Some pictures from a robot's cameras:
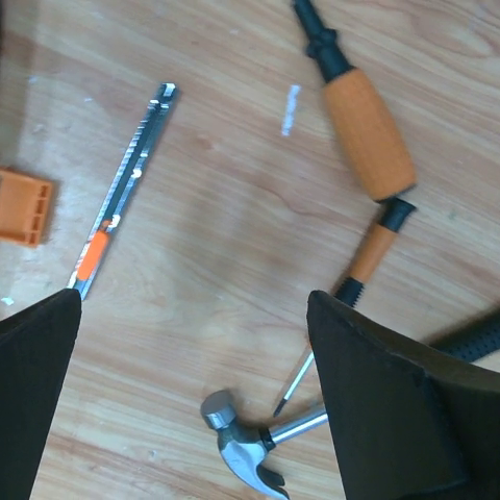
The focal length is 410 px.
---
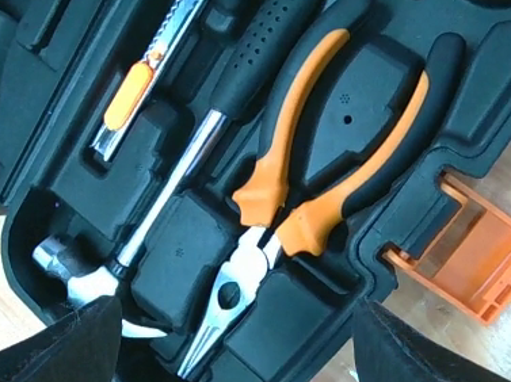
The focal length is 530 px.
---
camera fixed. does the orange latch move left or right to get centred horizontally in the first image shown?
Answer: right
